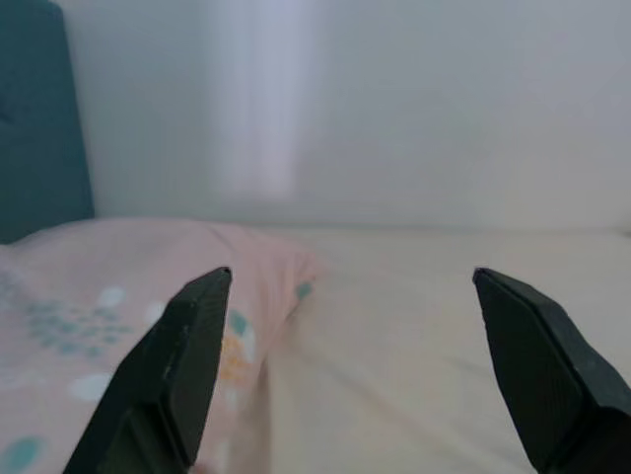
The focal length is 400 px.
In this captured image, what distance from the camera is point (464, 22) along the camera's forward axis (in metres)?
0.824

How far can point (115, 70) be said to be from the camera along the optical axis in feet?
2.671

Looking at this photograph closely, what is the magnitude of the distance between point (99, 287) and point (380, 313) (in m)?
0.369

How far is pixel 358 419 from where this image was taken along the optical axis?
0.375m

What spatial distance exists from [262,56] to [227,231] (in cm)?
52.1

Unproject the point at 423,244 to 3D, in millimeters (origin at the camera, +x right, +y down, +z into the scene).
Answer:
(217, 26, 809)

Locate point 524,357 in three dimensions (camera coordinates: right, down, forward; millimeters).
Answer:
(44, 27, 85)

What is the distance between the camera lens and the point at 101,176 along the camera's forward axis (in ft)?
2.822

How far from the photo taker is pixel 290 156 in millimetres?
883

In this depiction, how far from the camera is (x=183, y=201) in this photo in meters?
0.891

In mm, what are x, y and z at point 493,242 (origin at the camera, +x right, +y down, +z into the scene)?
(377, 24, 850)

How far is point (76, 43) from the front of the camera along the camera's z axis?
2.606 ft

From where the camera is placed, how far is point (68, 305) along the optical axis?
259 mm

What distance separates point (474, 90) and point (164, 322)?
924mm

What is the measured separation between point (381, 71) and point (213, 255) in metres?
0.632

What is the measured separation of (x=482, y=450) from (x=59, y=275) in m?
0.372

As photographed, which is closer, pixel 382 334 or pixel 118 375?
pixel 118 375

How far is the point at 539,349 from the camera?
0.261 feet

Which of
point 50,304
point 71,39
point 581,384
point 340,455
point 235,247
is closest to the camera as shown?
point 581,384

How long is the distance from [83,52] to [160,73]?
0.150 m

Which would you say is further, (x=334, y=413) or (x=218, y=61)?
(x=218, y=61)

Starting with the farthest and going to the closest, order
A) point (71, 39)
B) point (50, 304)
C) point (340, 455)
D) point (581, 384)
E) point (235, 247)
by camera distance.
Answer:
point (71, 39), point (235, 247), point (340, 455), point (50, 304), point (581, 384)

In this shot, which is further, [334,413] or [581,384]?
[334,413]
